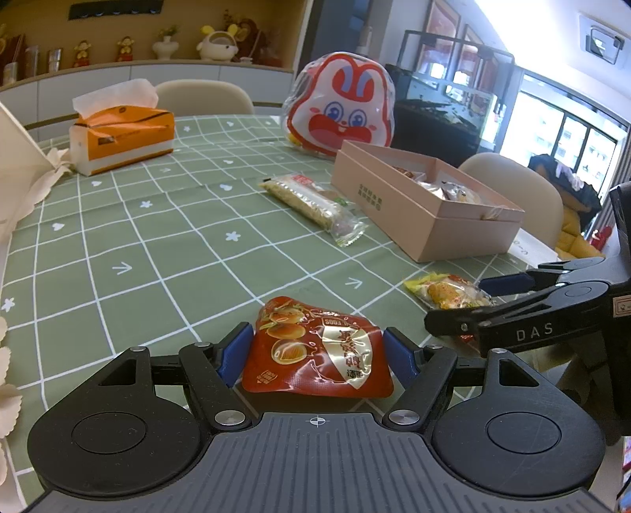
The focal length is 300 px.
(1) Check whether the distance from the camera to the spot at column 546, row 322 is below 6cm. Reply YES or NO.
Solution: NO
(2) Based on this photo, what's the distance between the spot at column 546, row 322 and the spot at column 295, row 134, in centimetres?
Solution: I get 49.0cm.
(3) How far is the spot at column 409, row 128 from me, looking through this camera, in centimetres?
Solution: Maybe 205.0cm.
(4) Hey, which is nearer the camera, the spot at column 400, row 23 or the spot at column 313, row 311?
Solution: I'd say the spot at column 313, row 311.
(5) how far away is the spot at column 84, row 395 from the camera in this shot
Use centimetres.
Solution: The spot at column 84, row 395 sits about 5.5cm away.
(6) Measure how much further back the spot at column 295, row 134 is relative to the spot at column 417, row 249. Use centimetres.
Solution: Roughly 22.6cm farther from the camera.
